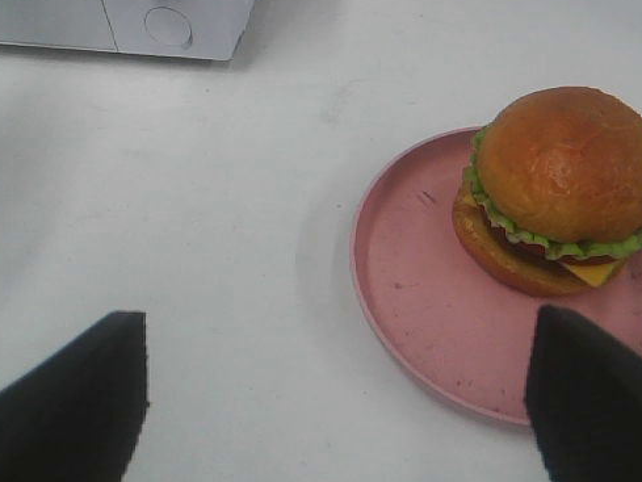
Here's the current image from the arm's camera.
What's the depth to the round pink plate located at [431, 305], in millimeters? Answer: 399 millimeters from the camera.
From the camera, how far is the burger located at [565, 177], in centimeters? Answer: Close to 34.1 centimeters.
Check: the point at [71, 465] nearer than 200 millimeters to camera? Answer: yes
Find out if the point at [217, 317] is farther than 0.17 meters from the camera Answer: yes
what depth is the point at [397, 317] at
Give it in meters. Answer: Somewhere near 0.395 meters.
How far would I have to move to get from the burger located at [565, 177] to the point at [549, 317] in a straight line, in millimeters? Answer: approx 249 millimeters
